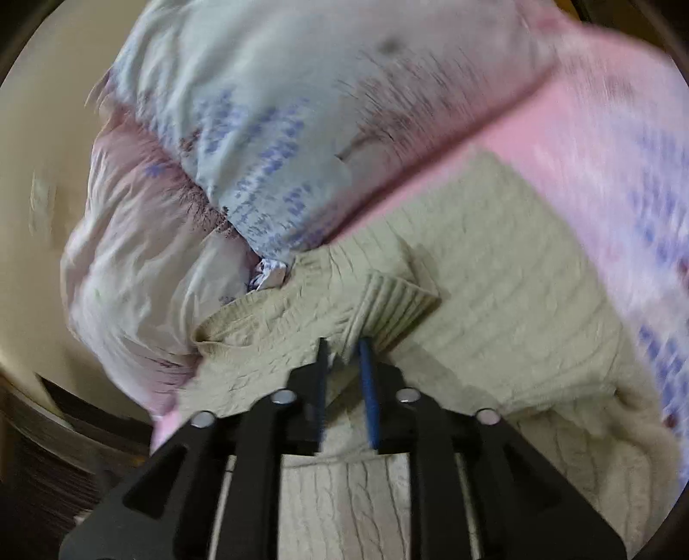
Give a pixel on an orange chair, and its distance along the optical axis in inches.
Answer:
Not in frame
What's the distance to the sweater @ x=508, y=276 from the camera position, in inches?
Answer:
4.2
Estimate depth: the spot at x=464, y=309. [inches]
Answer:
4.6
